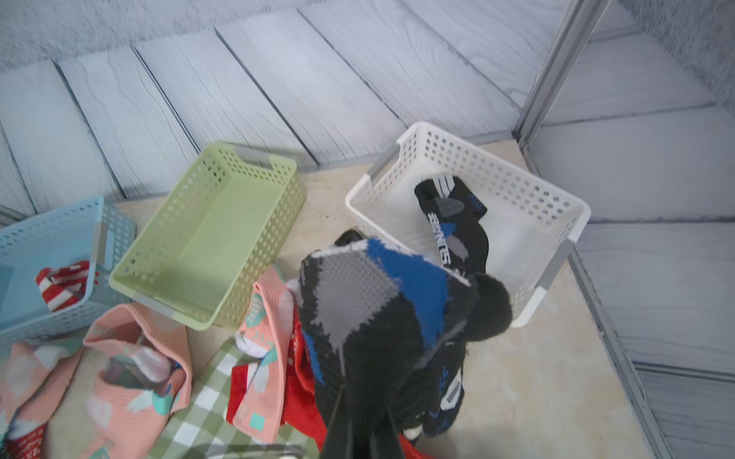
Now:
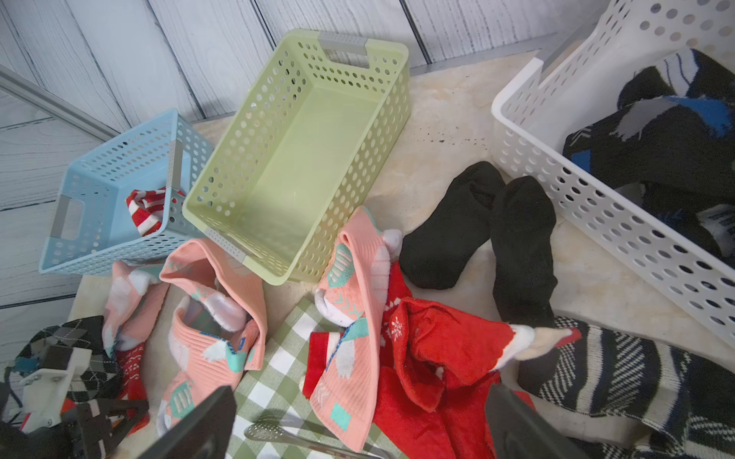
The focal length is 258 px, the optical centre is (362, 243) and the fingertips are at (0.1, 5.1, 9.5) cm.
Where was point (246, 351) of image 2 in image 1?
[172, 394]
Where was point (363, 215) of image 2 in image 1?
[272, 270]
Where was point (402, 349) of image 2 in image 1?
[298, 355]
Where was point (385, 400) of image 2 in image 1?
[290, 399]
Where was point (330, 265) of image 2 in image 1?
[248, 311]
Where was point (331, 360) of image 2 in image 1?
[250, 384]
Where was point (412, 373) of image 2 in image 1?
[307, 371]
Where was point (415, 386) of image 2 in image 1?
[309, 381]
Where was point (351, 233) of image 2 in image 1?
[261, 283]
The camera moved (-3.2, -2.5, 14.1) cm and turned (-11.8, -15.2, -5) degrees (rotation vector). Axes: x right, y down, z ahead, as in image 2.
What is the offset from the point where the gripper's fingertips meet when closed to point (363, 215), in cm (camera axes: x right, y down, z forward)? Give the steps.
Same point in image 1: (272, 270)
Lens distortion: small
Without the rotation = (272, 270) rotated by (11.8, 15.2, 5) degrees = (344, 212)
Parallax in x = 344 - 363 = -19 px
Pixels from centre = 344 - 362 = -18 px
Depth = (focal length * move right - pixels from centre * move ahead) / parallax = (258 * (-3.2) - (-18) * 14.1) / (-19) = (-825.6 - (-253.8)) / (-19) = -571.8 / (-19) = 30.1 cm
Right of the camera: about 0.1 cm
Down from the camera: about -3.1 cm
From the fingertips = (right, down, depth) - fingertips = (0.1, -3.1, 30.1) - (0.1, 5.1, 9.5) = (0.0, -8.2, 20.6) cm
Between the fingers? no
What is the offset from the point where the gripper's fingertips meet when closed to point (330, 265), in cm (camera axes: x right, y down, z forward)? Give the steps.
Same point in image 1: (248, 311)
Lens distortion: small, but non-square pixels can throw off triangulation
Estimated depth: about 33.1 cm
Right of the camera: about -4.1 cm
Down from the camera: about 2.6 cm
From the fingertips = (right, down, depth) - fingertips = (-4.1, 2.6, 33.1) - (0.1, 5.1, 9.5) = (-4.2, -2.5, 23.6) cm
Between the fingers? no
